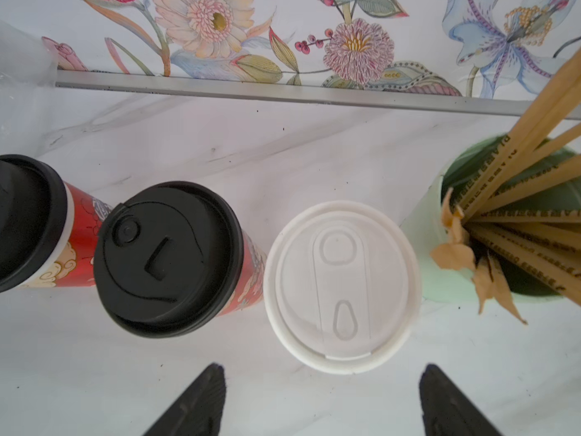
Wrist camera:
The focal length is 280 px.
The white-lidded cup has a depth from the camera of 5.7 inches.
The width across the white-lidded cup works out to 3.3 inches.
